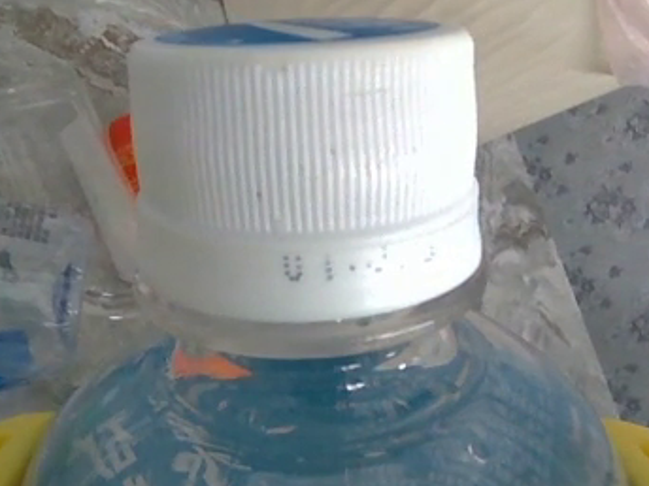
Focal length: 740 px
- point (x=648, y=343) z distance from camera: 69cm
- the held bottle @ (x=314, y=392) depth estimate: 7cm
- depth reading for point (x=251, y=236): 7cm
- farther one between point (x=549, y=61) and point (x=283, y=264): point (x=549, y=61)
